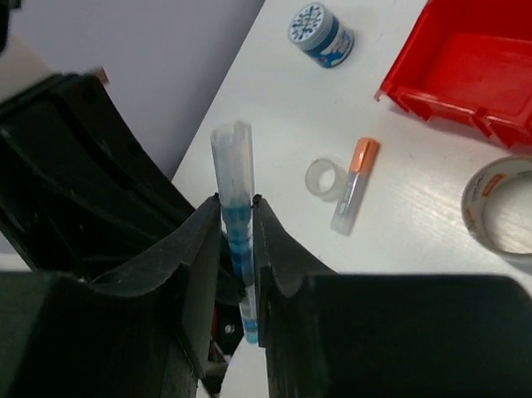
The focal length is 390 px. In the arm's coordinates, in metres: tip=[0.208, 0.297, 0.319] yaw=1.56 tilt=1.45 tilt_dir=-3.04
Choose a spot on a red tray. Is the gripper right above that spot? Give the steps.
Red tray: pixel (477, 65)
Going straight down, the gripper lands at: (495, 305)
Error right in the picture ≈ 0.053 m (as if seen from straight overhead; perspective puts the point's pixel left of the landing spot)
Error up in the picture ≈ 0.235 m
Picture right, in the arm's axes = (cos(yaw), sin(yaw)) = (cos(1.56), sin(1.56)) = (0.011, 1.000)
Picture up, in the arm's axes = (-sin(yaw), cos(yaw)) = (-1.000, 0.011)
Move = error right × picture right + error up × picture up = 0.053 × (0.011, 1.000) + 0.235 × (-1.000, 0.011) = (-0.234, 0.056) m
New position = tip + move = (0.208, 0.297) + (-0.234, 0.056) = (-0.026, 0.353) m
Length of the move = √((-0.234)² + 0.056²) = 0.241 m
Lined up (within 0.02 m)? 0.241 ≥ 0.02, so no
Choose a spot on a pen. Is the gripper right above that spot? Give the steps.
Pen: pixel (367, 147)
Going straight down, the gripper lands at: (495, 305)
Error right in the picture ≈ -0.081 m
Error up in the picture ≈ 0.185 m
Picture right, in the arm's axes = (cos(yaw), sin(yaw)) = (cos(1.56), sin(1.56)) = (0.011, 1.000)
Picture up, in the arm's axes = (-sin(yaw), cos(yaw)) = (-1.000, 0.011)
Move = error right × picture right + error up × picture up = -0.081 × (0.011, 1.000) + 0.185 × (-1.000, 0.011) = (-0.186, -0.079) m
New position = tip + move = (0.208, 0.297) + (-0.186, -0.079) = (0.022, 0.218) m
Length of the move = √((-0.186)² + (-0.079)²) = 0.202 m
Lined up (within 0.02 m)? 0.202 ≥ 0.02, so no
